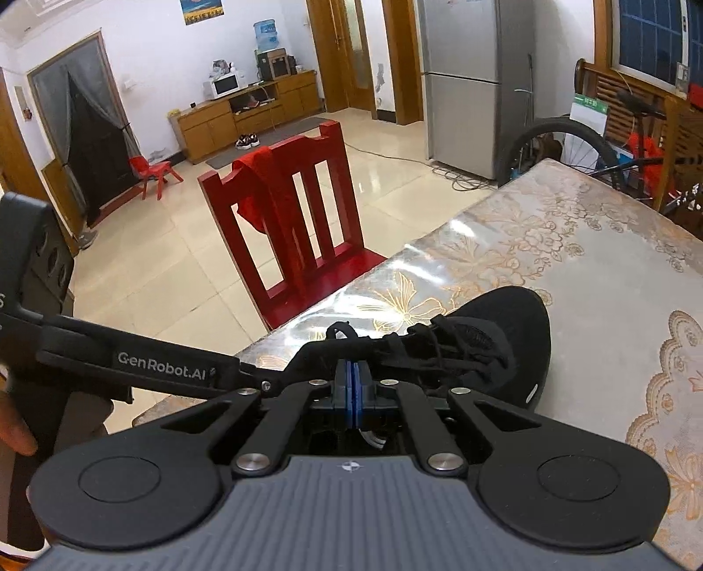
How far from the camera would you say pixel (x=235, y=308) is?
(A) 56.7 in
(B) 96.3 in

(A)

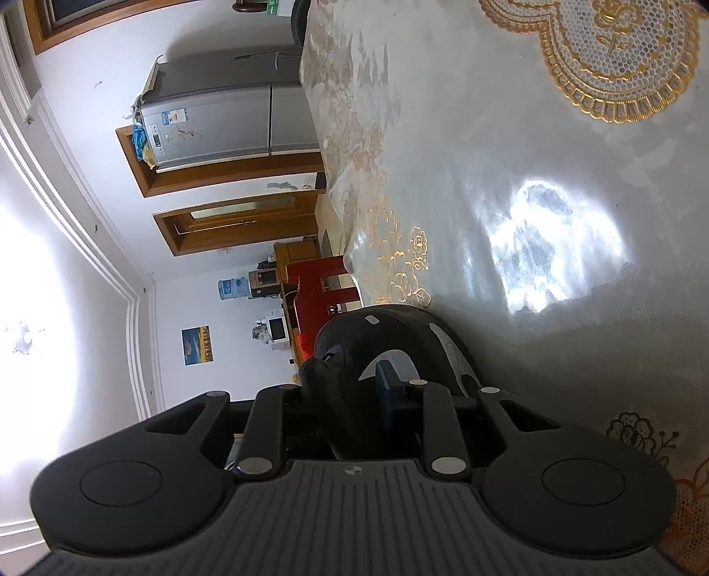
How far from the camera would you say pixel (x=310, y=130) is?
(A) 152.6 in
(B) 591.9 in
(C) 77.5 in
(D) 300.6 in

(C)

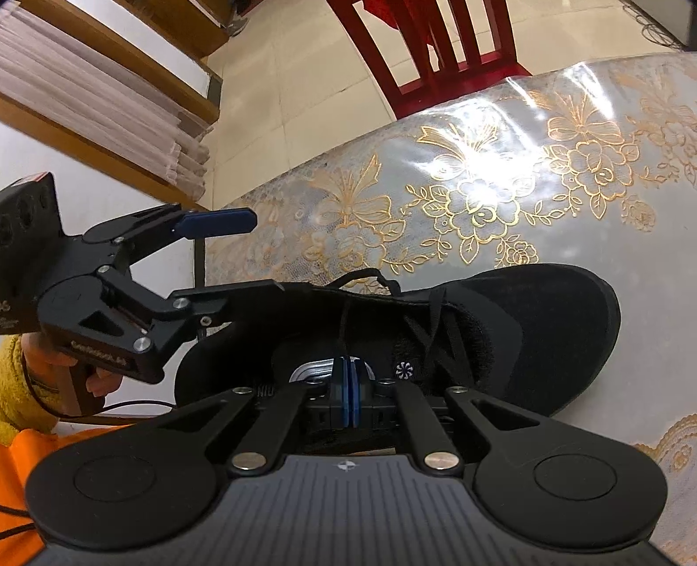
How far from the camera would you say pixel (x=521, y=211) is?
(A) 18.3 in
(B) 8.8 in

(B)

